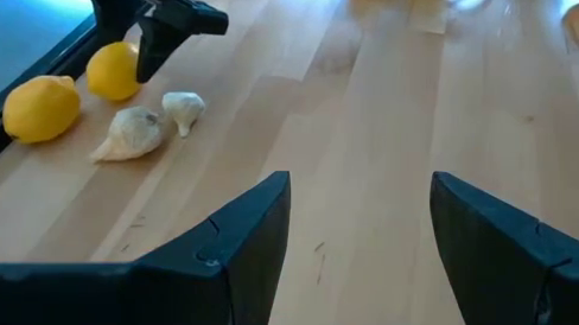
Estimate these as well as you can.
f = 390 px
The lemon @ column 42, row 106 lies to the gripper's left.
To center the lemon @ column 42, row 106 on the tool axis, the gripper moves 264 millimeters left and 46 millimeters down.
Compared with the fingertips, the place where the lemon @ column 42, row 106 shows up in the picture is higher.
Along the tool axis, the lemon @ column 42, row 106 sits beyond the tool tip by 224 millimeters.
